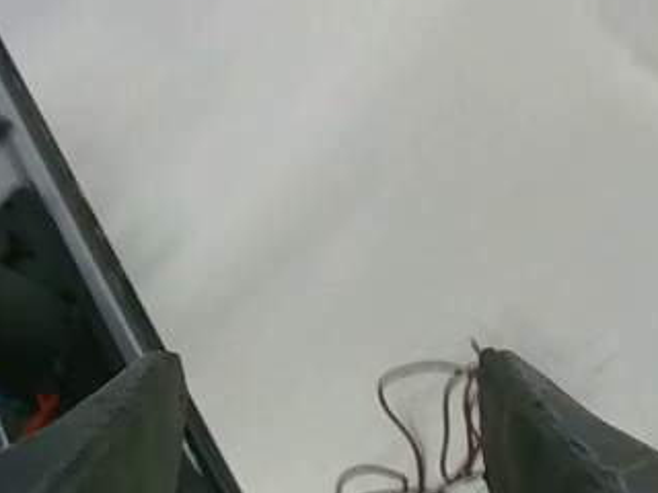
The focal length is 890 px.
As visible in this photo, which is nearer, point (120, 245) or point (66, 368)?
point (66, 368)

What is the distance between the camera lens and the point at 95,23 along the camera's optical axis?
526mm

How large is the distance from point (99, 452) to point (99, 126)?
0.415m

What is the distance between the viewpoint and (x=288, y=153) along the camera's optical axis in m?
0.415

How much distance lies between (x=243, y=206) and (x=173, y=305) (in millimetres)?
57

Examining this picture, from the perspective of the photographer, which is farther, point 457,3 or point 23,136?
point 23,136

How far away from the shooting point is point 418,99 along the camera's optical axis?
0.388 meters

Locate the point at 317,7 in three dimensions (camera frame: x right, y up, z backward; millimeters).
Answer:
(-6, 117, -439)

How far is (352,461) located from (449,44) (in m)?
0.183

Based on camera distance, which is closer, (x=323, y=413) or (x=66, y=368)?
(x=323, y=413)

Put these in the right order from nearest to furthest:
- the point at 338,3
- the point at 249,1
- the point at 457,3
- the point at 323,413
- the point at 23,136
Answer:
the point at 323,413, the point at 457,3, the point at 338,3, the point at 249,1, the point at 23,136

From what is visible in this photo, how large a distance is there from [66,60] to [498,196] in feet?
0.974

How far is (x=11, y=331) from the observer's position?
0.396m

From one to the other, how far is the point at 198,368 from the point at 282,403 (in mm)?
50

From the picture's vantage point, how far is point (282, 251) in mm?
396

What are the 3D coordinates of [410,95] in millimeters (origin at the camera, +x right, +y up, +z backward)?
(36, 66, -392)

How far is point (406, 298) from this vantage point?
35.7 cm

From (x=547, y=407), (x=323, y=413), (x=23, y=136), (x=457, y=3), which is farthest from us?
(x=23, y=136)

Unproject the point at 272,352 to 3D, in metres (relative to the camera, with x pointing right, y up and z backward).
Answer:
(-0.024, -0.045, -0.380)

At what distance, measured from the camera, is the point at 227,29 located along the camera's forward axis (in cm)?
46.7

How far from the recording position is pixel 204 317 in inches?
15.99

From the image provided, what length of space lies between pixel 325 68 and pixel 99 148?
0.141 meters

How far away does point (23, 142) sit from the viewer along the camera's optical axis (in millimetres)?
517
